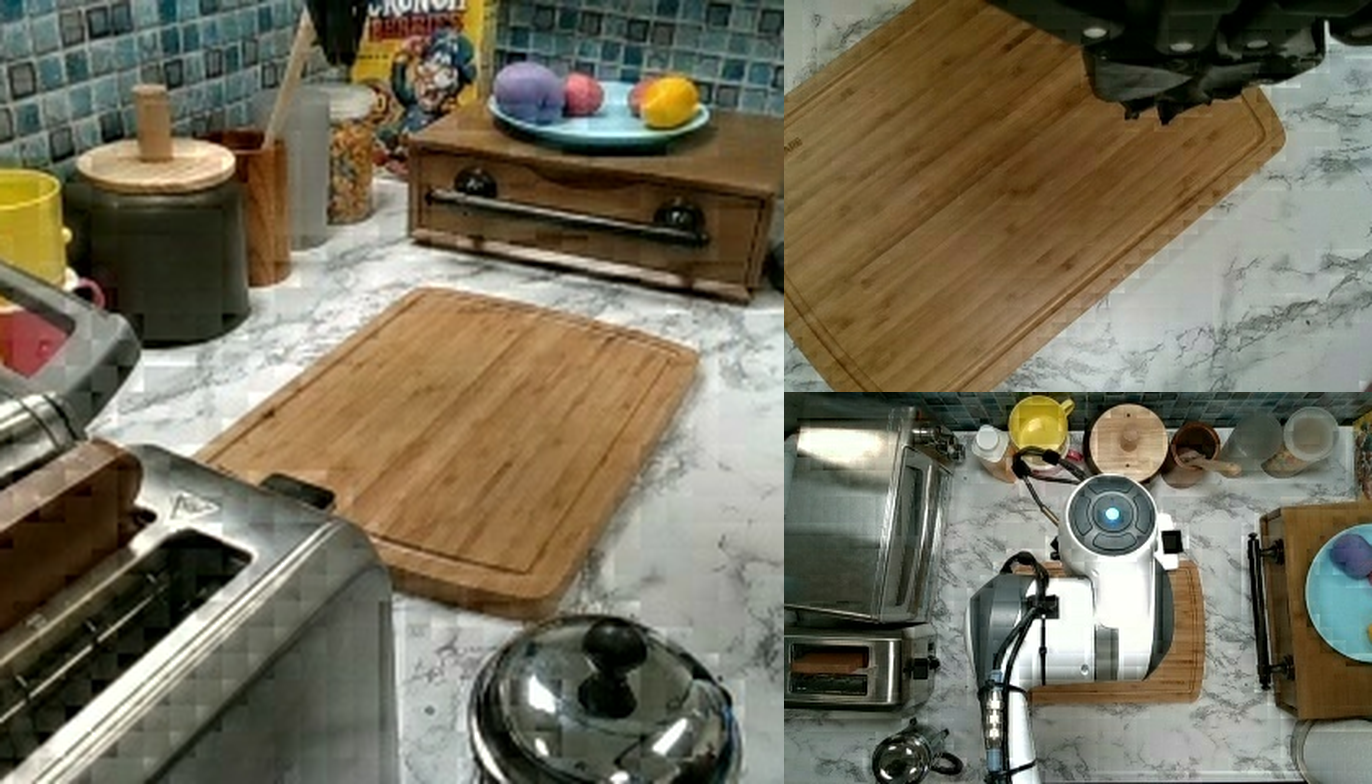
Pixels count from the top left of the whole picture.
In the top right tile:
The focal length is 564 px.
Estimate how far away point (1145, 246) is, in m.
0.447
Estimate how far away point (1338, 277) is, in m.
0.462
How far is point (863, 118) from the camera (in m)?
0.468
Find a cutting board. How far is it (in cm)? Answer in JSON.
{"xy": [958, 220], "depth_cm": 45.2}
